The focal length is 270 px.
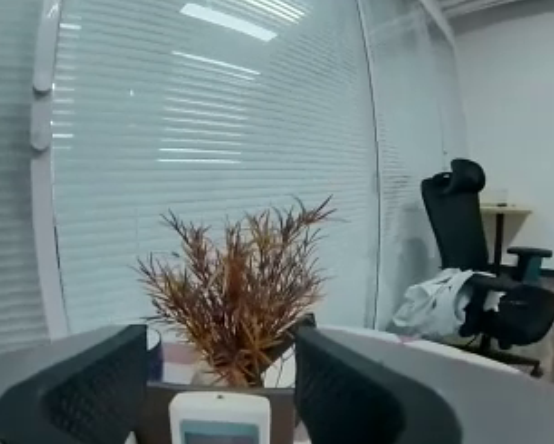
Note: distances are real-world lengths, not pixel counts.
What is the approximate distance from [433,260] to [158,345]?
1.890 metres

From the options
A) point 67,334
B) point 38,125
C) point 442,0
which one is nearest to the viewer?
point 38,125

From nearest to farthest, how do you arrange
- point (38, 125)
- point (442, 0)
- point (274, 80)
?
point (38, 125) → point (274, 80) → point (442, 0)

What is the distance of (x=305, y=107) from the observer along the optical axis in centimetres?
78.1

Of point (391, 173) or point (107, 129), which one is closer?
point (107, 129)

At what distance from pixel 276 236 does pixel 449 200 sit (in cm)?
132.5

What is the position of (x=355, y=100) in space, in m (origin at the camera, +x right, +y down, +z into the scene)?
(0.304, -0.440, 0.967)

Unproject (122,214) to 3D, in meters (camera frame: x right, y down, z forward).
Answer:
(-0.287, -0.010, 0.458)

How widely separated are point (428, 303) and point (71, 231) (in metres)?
1.290

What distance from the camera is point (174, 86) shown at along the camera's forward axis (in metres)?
0.502

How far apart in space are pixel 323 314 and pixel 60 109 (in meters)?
0.920

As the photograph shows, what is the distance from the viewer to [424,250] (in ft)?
5.355

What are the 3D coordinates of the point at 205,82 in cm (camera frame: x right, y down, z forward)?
(-15.2, -31.4, 55.2)

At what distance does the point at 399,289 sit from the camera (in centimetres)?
139.1

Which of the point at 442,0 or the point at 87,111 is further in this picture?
the point at 442,0

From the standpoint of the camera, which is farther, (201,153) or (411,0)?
(411,0)

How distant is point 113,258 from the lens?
1.484ft

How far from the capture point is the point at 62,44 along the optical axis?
33.0cm

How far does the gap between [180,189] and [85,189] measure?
0.624ft

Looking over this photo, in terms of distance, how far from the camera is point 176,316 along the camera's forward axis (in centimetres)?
29.8

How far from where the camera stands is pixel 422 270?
1.651m

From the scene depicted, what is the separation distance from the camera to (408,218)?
54.79 inches

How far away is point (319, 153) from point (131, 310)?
2.207ft
